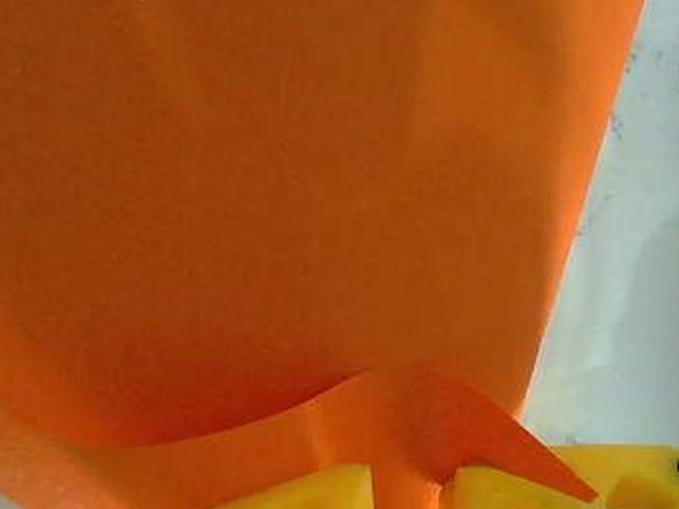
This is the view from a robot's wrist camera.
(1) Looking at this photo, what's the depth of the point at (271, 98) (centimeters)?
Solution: The depth is 8.2 centimeters.
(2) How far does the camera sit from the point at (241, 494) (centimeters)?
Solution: The point at (241, 494) sits about 8.9 centimeters away.
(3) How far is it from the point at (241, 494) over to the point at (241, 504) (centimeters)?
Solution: Estimated: 1.1 centimeters.
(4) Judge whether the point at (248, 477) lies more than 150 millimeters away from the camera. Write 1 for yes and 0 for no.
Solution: 0
